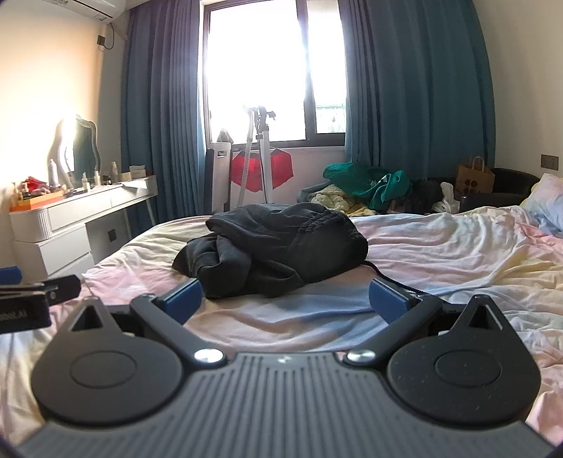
how far past point [453, 181] is point [241, 76], depth-wise Approx. 1.1 feet
What's the depth of point [218, 146] in this frame? Approx. 4.4 feet
Along the viewing direction, how far away is point [323, 7]? Approx. 6.0 feet
